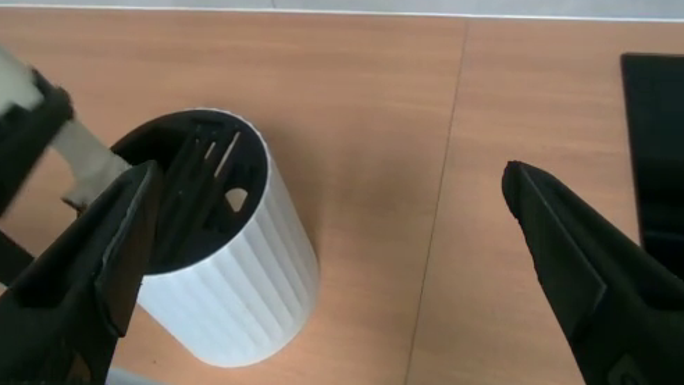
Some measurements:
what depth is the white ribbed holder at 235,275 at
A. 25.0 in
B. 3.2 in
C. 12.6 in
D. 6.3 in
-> C.
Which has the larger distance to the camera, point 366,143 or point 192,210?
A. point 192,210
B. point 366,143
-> B.
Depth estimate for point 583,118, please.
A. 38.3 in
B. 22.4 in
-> B.
